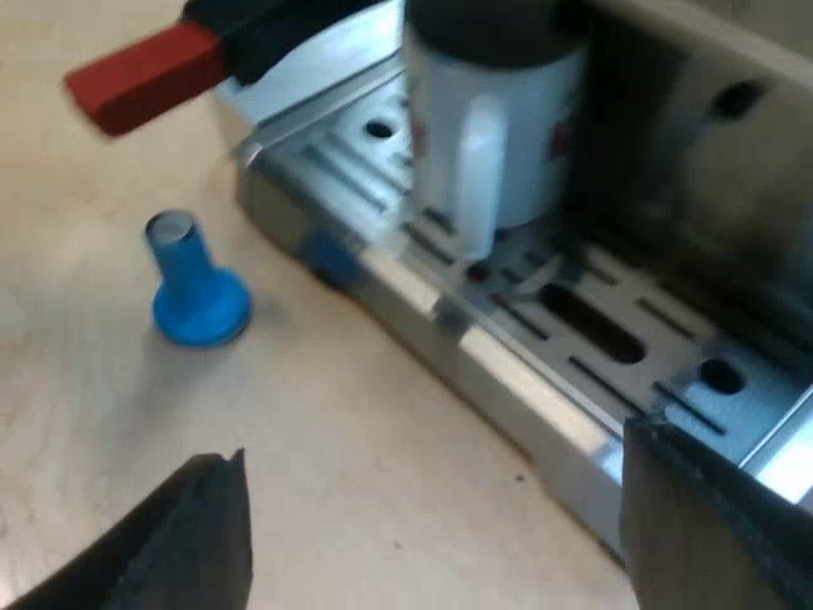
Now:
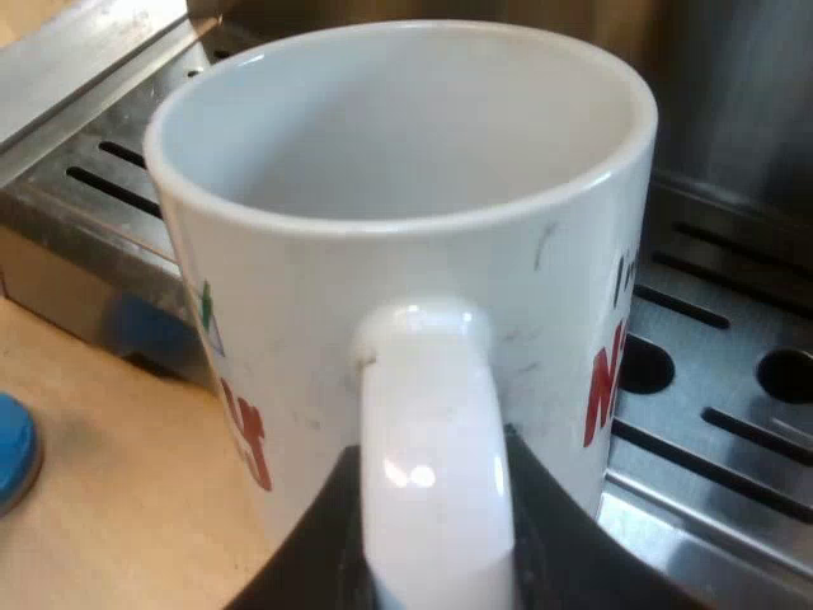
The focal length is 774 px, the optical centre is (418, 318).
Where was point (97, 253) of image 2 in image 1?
[311, 201]
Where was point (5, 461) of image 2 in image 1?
[232, 313]
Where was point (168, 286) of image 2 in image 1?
[347, 232]
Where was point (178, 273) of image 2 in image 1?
[355, 224]
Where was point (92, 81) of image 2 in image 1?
[327, 87]
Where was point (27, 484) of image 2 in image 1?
[239, 330]
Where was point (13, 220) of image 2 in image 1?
[266, 170]
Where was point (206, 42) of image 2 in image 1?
[405, 74]
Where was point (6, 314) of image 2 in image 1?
[243, 226]
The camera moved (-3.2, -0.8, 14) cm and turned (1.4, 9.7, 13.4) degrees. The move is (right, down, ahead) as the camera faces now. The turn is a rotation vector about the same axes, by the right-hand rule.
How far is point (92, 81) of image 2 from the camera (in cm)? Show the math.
Same point in image 1: (327, 87)
Lens distortion: small
Without the rotation = (327, 87) rotated by (-1.4, -9.7, -13.4) degrees = (141, 142)
Shift in y = 142 - 81 = 61 px
Pixels from centre = 142 - 318 = -176 px
Depth = (focal length * move down - pixels from centre * move ahead) / shift = (774 * (-0.8) - (-176) * 14) / 61 = (-619.2 - (-2464)) / 61 = 1844.8 / 61 = 30.2 cm
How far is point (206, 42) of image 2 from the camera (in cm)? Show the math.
Same point in image 1: (405, 74)
Lens distortion: small
Without the rotation = (405, 74) rotated by (-1.4, -9.7, -13.4) degrees = (219, 114)
Shift in y = 114 - 42 = 72 px
Pixels from centre = 114 - 318 = -204 px
Depth = (focal length * move down - pixels from centre * move ahead) / shift = (774 * (-0.8) - (-204) * 14) / 72 = (-619.2 - (-2856)) / 72 = 2236.8 / 72 = 31.1 cm
